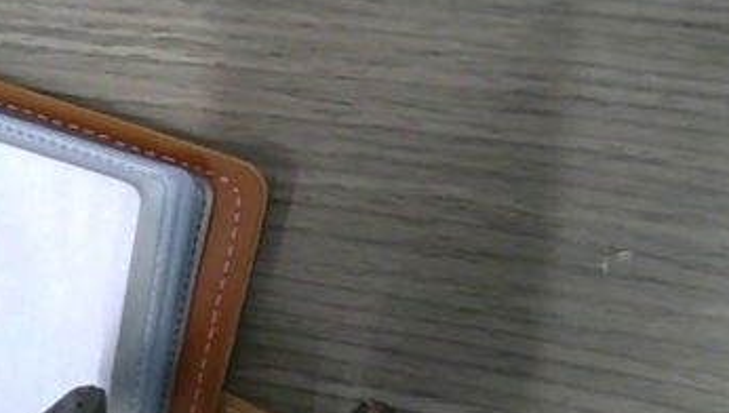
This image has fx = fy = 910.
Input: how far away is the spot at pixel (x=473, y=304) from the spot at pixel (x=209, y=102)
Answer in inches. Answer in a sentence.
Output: Between the spot at pixel (x=209, y=102) and the spot at pixel (x=473, y=304), the distance is 2.1 inches.
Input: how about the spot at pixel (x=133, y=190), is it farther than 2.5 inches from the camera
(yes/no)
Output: yes
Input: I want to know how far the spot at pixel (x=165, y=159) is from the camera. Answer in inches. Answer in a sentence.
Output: The spot at pixel (x=165, y=159) lies at roughly 5.9 inches from the camera.
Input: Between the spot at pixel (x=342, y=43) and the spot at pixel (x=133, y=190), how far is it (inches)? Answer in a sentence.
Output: The spot at pixel (x=342, y=43) lies at a distance from the spot at pixel (x=133, y=190) of about 1.6 inches.
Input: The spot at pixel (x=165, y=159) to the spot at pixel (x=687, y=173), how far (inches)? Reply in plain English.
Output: Straight-line distance, the spot at pixel (x=165, y=159) to the spot at pixel (x=687, y=173): 3.1 inches.
